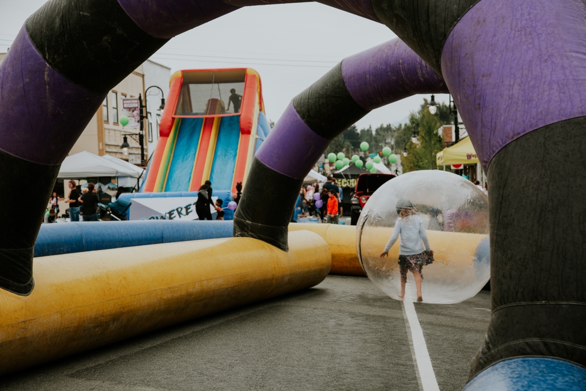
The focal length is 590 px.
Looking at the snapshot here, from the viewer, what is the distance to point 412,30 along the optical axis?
10.2 ft

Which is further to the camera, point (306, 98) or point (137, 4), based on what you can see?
point (306, 98)

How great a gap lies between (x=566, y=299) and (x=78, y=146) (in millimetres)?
35148

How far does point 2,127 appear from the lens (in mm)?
4863

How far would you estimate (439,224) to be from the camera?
6.17 meters

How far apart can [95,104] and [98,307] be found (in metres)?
1.75

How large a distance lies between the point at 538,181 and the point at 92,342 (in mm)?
4134

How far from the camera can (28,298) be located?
4664 millimetres

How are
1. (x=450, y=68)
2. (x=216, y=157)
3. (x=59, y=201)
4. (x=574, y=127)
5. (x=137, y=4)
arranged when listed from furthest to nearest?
(x=59, y=201) > (x=216, y=157) > (x=137, y=4) > (x=450, y=68) > (x=574, y=127)

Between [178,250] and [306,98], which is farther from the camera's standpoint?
[306,98]

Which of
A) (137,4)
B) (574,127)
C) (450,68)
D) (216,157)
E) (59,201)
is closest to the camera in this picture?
(574,127)

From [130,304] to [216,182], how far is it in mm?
14119

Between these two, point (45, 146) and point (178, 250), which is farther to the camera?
point (178, 250)

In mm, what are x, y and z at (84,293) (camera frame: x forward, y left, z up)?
(5090, 1798, -849)

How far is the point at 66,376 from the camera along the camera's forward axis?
466cm

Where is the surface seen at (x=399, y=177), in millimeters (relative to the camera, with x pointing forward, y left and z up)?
(6664, -1198, 207)

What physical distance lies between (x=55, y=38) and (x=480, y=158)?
11.2 ft

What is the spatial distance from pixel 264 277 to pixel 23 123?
12.0 ft

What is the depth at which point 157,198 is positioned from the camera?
1652cm

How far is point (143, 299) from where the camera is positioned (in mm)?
5652

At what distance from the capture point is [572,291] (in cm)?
241

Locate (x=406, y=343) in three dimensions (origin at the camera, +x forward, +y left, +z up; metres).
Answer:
(5.84, -1.12, -1.47)

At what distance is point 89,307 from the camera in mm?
5070
